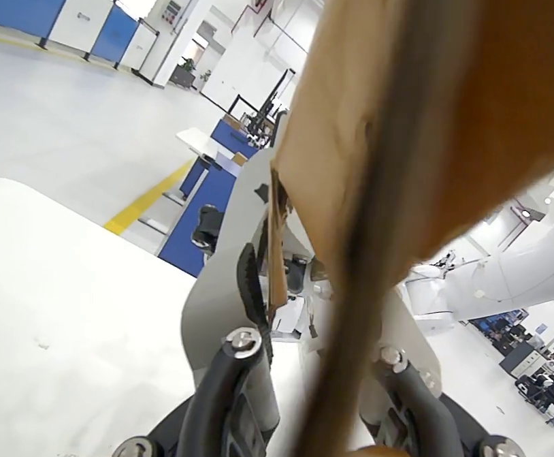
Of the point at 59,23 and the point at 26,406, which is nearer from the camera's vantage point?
the point at 26,406

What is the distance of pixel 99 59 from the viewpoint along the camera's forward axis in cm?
563.9

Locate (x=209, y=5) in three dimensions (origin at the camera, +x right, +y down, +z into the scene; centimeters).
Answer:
(-112.5, -372.7, 609.4)

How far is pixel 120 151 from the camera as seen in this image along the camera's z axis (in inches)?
124.26

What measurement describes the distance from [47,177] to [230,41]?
560.4cm

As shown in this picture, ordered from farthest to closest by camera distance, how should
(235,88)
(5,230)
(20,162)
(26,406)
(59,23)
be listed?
(235,88)
(59,23)
(20,162)
(5,230)
(26,406)

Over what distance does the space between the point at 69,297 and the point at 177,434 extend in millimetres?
429

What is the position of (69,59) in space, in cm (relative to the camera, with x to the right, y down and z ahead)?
(-269.1, -218.6, 476.9)

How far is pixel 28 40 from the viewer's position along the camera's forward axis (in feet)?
13.878

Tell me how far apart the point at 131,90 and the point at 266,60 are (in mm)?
2472

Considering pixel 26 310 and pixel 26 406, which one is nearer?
pixel 26 406

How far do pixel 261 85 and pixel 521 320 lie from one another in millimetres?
6457

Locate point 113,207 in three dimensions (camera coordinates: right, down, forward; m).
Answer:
(-1.041, -0.129, 2.241)

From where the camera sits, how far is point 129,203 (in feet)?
7.898

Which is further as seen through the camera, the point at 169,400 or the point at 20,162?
the point at 20,162

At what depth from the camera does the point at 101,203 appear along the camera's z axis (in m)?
2.171

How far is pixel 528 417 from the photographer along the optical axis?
3.741 m

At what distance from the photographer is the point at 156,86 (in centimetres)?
656.0

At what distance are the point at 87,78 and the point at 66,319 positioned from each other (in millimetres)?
4979

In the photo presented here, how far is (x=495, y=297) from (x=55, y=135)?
2.986 meters

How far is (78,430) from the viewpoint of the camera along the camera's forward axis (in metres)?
0.290

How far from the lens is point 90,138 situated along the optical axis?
2.984 metres

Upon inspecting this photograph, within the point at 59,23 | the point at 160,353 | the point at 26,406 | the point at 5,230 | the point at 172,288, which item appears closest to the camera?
the point at 26,406
